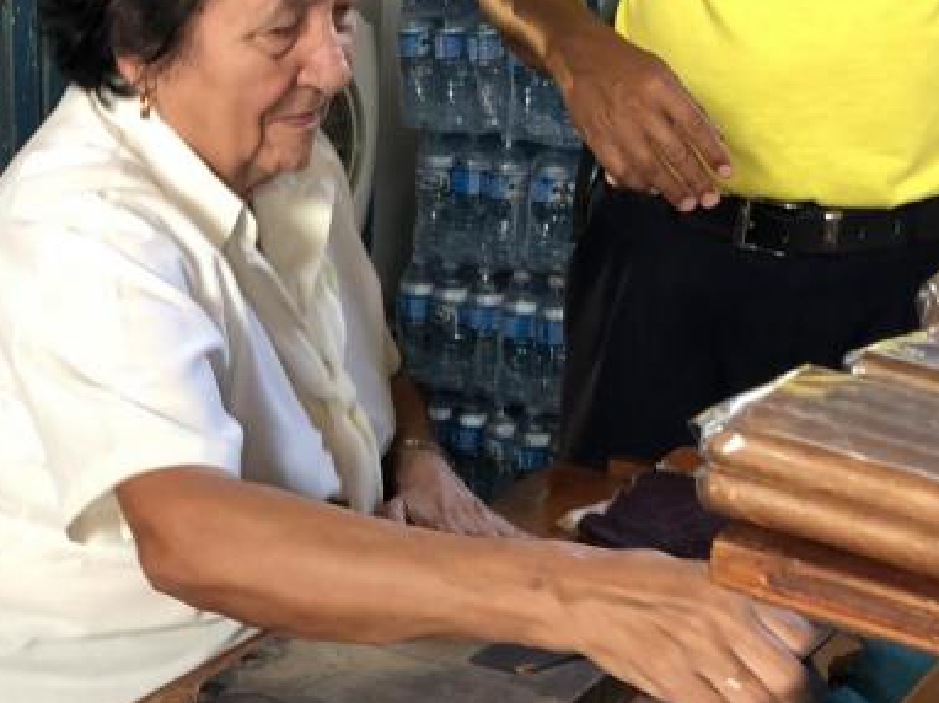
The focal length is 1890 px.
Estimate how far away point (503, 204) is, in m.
4.277
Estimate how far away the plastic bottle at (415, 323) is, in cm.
446.9
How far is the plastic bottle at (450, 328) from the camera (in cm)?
443.0
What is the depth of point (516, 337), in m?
4.309
